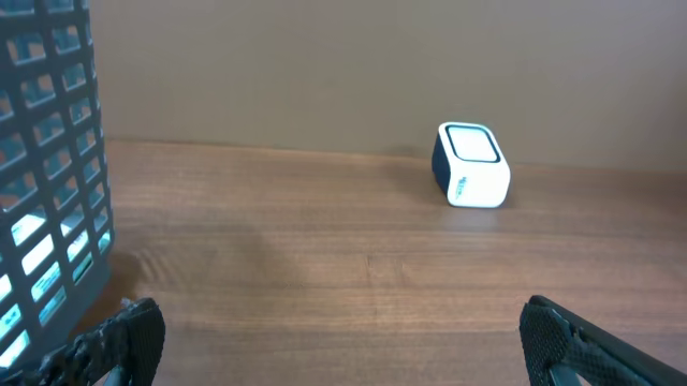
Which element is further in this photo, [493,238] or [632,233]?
[632,233]

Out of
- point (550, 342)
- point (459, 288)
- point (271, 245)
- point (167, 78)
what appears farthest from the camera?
point (167, 78)

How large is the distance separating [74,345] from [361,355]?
25.1 centimetres

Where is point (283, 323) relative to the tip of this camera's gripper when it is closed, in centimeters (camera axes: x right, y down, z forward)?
(-5.3, 8.0, 21.0)

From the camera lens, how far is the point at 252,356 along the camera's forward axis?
0.904 ft

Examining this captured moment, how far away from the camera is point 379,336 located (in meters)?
0.30

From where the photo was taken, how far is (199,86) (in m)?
0.57

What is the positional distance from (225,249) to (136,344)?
31.5 centimetres

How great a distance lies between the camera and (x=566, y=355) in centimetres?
7.5

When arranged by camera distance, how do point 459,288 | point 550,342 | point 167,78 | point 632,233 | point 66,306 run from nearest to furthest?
point 550,342 < point 66,306 < point 459,288 < point 632,233 < point 167,78

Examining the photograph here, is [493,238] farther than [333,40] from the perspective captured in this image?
No

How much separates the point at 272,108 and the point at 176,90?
0.513 ft

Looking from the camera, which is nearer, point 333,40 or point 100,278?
point 100,278

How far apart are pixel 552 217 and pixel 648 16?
0.36m

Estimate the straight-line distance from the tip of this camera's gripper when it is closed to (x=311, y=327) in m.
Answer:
0.23

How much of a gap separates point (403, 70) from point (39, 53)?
1.555 ft

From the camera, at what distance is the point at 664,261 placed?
17.10 inches

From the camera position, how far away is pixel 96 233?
28.3 centimetres

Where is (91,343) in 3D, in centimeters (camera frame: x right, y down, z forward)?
(-5.0, 2.9, 6.8)

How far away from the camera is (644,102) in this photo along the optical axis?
621mm

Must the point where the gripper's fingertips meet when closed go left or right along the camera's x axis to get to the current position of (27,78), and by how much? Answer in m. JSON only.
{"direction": "left", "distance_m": 0.174}

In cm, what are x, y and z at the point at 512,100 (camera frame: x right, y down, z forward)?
(29.4, -16.4, 60.8)

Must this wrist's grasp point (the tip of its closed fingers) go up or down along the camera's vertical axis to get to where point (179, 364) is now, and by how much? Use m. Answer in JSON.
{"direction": "down", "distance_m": 0.097}

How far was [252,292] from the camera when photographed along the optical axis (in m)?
0.33

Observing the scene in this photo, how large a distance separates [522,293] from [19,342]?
1.357 feet

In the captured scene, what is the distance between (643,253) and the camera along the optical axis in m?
0.44

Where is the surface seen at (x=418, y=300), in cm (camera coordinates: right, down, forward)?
(7.2, 10.5, 34.2)
